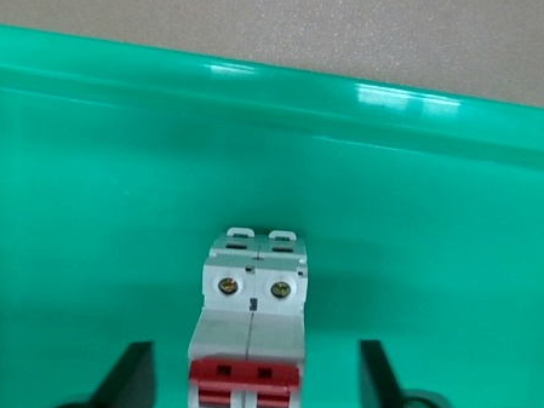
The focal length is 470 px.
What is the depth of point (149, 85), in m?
0.159
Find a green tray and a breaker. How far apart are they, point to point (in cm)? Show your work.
Green tray: pixel (490, 237), depth ≈ 20.1 cm
Breaker: pixel (247, 346), depth ≈ 14.4 cm
Offset in the image plane ≈ 10.3 cm
Depth offset = 20.1 − 14.4 = 5.7 cm
Total distance = √(offset in the image plane² + depth offset²) = √(10.3² + 5.7²) = 11.8 cm
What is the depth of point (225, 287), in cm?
16.0
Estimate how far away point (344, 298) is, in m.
0.208
